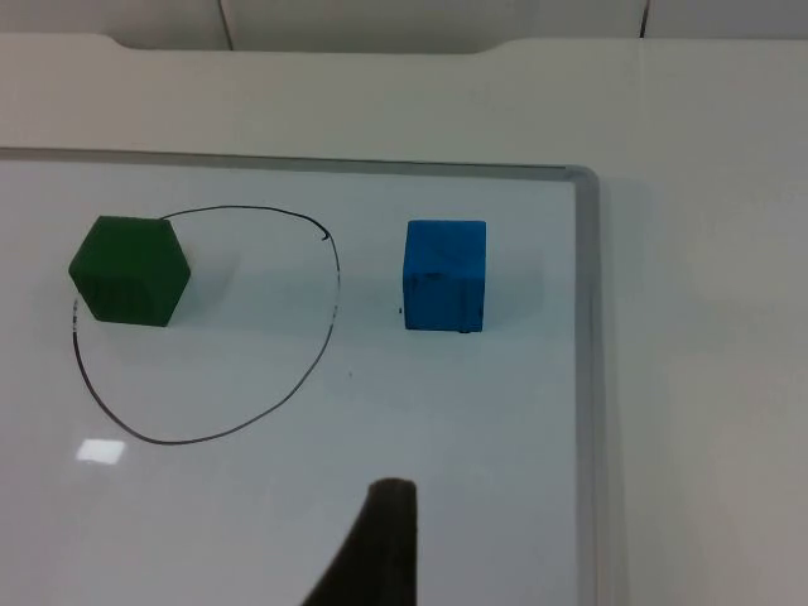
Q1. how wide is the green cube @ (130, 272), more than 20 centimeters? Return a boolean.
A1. false

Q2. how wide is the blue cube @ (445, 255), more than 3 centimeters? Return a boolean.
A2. true

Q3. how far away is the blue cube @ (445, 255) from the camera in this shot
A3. 44.6 centimeters

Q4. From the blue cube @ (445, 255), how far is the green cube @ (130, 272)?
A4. 18.6 centimeters

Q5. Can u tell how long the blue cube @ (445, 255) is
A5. 6.6 centimeters

